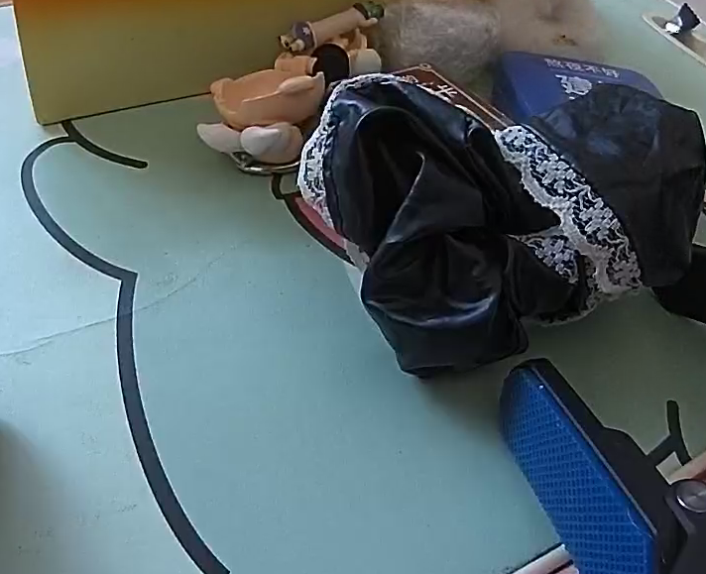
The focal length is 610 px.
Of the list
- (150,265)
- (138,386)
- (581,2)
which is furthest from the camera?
(581,2)

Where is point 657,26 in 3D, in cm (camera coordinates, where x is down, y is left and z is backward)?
(-14.4, -18.9, -30.8)

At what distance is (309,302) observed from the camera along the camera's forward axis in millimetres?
139

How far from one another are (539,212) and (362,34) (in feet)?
0.363

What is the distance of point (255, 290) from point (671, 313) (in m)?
0.109

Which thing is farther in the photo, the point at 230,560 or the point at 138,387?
the point at 138,387

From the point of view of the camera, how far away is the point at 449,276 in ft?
0.360

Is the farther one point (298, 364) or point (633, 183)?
point (298, 364)

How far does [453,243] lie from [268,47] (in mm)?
117

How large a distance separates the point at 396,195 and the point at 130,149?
9.5 centimetres

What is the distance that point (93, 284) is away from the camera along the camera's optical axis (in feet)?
0.435

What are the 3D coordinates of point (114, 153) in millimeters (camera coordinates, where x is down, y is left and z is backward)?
(-39, 70, -167)

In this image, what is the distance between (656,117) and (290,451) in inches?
3.88

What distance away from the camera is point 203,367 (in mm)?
122

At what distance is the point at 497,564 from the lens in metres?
0.101

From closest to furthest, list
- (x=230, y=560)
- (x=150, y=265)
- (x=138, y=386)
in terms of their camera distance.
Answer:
1. (x=230, y=560)
2. (x=138, y=386)
3. (x=150, y=265)

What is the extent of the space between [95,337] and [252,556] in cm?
5.8

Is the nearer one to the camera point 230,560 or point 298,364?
point 230,560

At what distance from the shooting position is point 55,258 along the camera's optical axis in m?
0.136

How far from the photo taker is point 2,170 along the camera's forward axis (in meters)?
0.155

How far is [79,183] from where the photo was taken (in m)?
0.156

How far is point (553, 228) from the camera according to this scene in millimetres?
106

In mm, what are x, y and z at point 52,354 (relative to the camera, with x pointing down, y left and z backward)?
(16, 62, -117)
